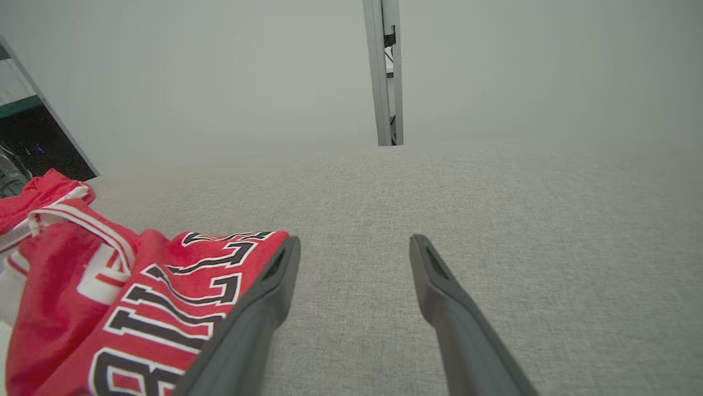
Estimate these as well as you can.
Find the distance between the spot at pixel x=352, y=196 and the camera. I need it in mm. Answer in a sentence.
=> In this image, the depth of the spot at pixel x=352, y=196 is roughly 287 mm.
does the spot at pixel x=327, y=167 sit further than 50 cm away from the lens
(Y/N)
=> N
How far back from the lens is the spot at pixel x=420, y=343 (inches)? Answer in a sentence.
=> From where the picture was taken, the spot at pixel x=420, y=343 is about 6.2 in away.
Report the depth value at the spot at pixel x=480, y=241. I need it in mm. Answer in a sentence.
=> Relative to the camera, the spot at pixel x=480, y=241 sits at a depth of 212 mm.
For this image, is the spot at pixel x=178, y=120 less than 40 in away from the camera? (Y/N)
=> Y
